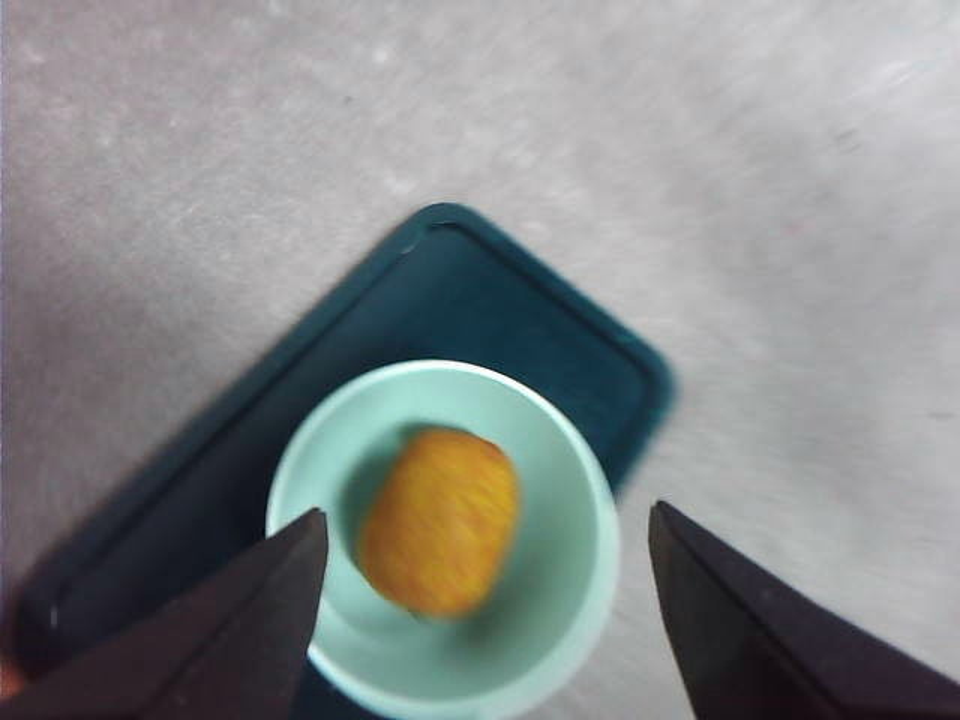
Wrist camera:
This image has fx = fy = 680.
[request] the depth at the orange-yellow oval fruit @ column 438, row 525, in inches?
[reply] 10.0 in.
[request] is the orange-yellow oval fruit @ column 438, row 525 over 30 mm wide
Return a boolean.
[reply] True
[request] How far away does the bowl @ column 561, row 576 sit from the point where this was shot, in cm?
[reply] 26.6 cm.
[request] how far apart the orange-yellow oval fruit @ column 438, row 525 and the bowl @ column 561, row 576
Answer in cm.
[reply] 5.3 cm.
